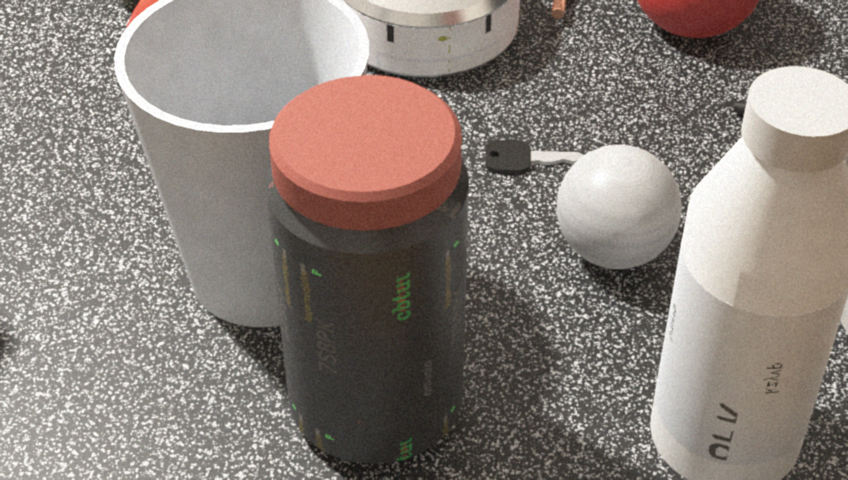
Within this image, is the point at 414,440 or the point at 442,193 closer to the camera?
the point at 442,193

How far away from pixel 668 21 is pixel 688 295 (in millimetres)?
232

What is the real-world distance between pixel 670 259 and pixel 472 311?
0.268ft

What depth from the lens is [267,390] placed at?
19.80 inches

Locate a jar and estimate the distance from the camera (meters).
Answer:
(370,265), 0.406 meters

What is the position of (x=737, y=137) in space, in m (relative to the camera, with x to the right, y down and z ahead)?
(0.133, -0.043, 0.600)

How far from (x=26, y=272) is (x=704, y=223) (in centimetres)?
27.0

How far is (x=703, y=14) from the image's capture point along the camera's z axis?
619mm

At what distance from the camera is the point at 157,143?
46.0 centimetres

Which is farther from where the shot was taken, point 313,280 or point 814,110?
point 313,280

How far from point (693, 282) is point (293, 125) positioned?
12.7 cm

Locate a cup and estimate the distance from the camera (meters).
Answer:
(227, 87), 0.522 meters

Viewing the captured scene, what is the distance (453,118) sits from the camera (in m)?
0.415

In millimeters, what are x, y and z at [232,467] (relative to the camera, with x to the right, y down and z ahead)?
(-65, 77, 479)

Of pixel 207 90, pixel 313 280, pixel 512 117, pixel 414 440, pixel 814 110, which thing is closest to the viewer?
pixel 814 110

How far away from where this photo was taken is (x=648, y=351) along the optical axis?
1.692ft

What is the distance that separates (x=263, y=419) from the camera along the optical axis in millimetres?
494

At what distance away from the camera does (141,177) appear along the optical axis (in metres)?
0.583

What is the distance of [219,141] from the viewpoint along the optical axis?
44.5cm
